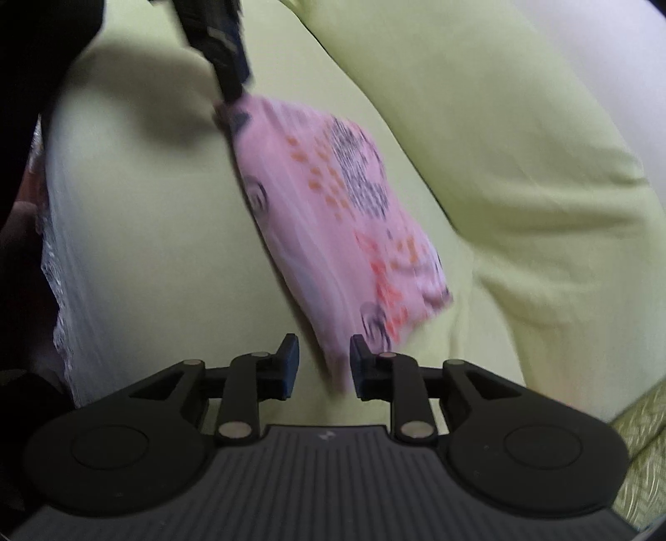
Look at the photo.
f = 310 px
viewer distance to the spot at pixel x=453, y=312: 17 inches
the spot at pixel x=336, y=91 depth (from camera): 20 inches
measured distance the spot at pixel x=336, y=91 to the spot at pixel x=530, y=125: 15 inches
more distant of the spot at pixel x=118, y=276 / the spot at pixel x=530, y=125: the spot at pixel x=530, y=125
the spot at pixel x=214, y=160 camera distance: 9 inches
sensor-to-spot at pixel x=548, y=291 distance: 20 inches
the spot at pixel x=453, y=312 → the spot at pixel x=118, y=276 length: 16 inches
